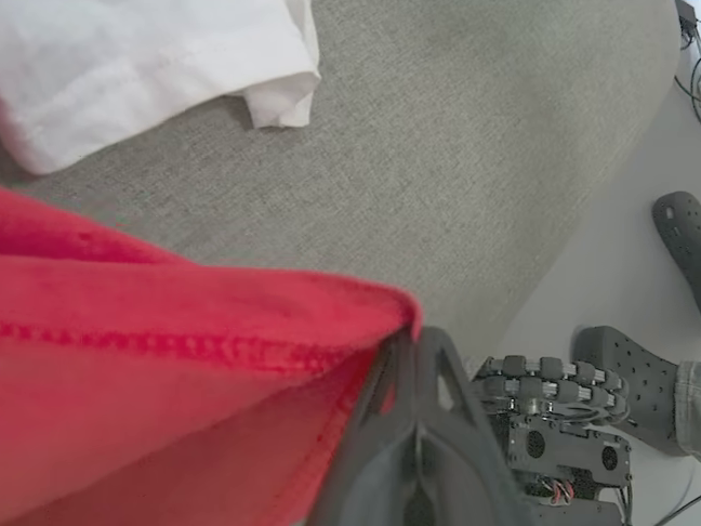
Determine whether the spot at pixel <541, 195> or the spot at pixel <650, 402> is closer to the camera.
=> the spot at pixel <541, 195>
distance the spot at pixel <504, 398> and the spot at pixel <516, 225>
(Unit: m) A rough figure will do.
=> ~0.25 m
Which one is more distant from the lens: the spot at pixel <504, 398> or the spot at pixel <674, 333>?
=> the spot at pixel <674, 333>
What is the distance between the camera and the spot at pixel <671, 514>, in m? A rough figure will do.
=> ~0.72 m
